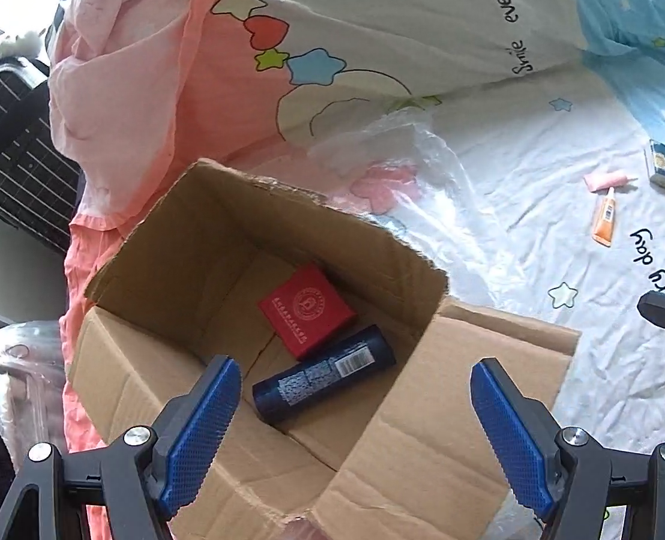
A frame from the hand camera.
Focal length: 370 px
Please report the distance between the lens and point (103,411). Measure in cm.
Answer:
23.1 centimeters
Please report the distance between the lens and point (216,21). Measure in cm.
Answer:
31.8 centimeters
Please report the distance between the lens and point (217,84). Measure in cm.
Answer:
36.9 centimeters
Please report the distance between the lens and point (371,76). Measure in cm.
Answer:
41.2 centimeters
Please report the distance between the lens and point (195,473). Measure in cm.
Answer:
7.7 centimeters
